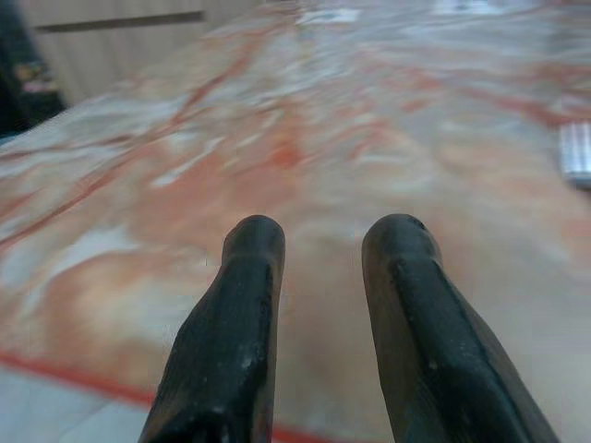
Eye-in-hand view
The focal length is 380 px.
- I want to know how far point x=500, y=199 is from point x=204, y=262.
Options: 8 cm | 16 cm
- 16 cm
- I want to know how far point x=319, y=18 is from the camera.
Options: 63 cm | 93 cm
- 63 cm
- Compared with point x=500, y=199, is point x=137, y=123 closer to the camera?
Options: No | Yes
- No
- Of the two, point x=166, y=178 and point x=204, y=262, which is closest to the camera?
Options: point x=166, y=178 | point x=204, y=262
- point x=204, y=262
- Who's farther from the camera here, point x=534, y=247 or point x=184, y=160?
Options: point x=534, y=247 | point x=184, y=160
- point x=184, y=160
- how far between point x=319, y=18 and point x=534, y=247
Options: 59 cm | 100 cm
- 59 cm
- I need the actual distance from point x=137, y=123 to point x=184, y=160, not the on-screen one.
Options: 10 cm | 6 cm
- 10 cm
